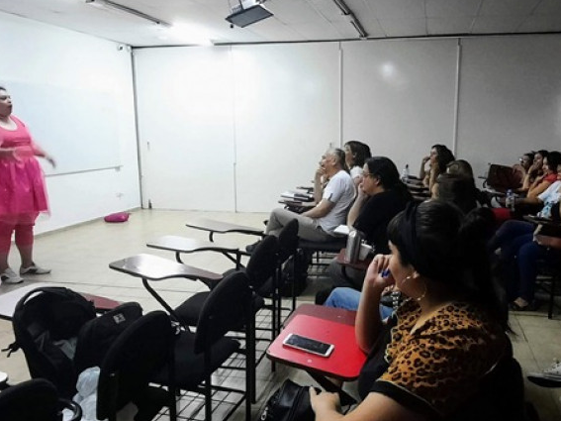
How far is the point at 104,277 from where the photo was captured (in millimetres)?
5030

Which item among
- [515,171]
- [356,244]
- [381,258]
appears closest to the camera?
[381,258]

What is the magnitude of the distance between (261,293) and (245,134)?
18.0 feet

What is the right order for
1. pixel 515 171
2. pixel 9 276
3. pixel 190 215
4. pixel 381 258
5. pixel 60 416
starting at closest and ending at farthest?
pixel 60 416 → pixel 381 258 → pixel 9 276 → pixel 515 171 → pixel 190 215

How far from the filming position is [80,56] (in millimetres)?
7658

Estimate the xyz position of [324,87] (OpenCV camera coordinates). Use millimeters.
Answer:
(740, -1949, 7987)

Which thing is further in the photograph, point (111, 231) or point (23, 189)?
point (111, 231)

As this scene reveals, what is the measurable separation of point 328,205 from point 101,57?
217 inches

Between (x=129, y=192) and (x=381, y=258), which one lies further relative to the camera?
(x=129, y=192)

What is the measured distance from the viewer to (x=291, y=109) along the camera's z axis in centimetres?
818

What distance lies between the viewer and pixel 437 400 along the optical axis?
1.09 m

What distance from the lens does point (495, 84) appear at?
7.21 meters

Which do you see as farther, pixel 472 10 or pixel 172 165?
pixel 172 165

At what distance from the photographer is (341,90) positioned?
312 inches

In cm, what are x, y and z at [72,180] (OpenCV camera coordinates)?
(-296, -41, 748)

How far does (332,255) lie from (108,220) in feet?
13.1

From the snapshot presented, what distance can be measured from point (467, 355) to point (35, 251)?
6.13 metres

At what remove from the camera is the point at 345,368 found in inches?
64.1

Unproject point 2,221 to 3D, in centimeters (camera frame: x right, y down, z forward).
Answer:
(-265, 12, 503)

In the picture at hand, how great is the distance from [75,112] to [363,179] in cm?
544

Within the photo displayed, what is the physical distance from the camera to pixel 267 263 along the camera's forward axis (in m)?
2.87

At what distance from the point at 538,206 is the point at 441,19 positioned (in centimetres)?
273

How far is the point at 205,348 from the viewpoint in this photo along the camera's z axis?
2022 millimetres
